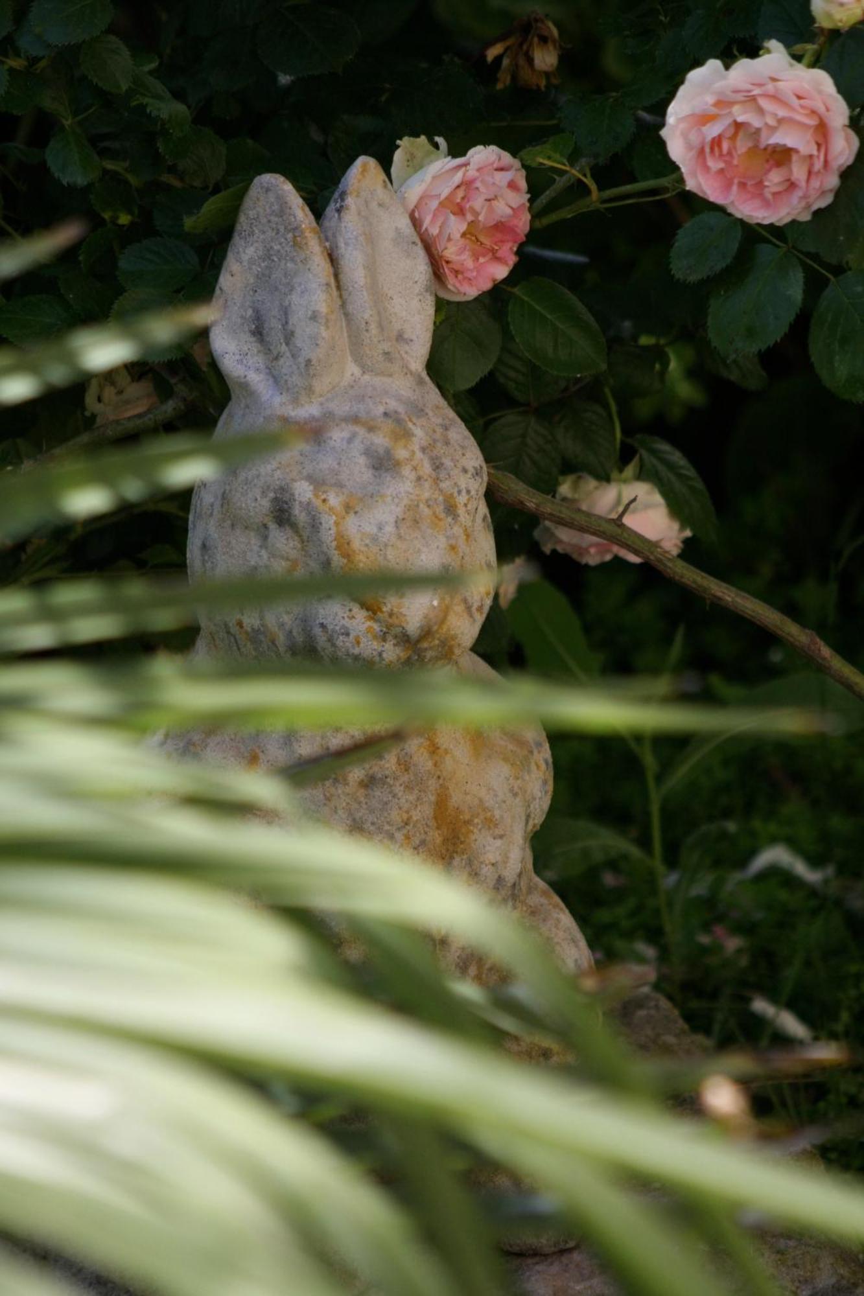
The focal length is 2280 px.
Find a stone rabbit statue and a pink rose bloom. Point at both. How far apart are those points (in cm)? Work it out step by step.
Stone rabbit statue: pixel (361, 514), depth ~ 89.5 cm
Pink rose bloom: pixel (761, 136), depth ~ 97.3 cm
Gap across the image ~ 23.7 cm
Depth gap = 97.3 - 89.5 = 7.8 cm
Total distance = sqrt(gap across the image**2 + depth gap**2) = sqrt(23.7**2 + 7.8**2) = 25.0 cm
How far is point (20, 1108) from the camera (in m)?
0.52
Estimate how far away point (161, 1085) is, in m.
0.52
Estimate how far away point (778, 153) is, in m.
0.98
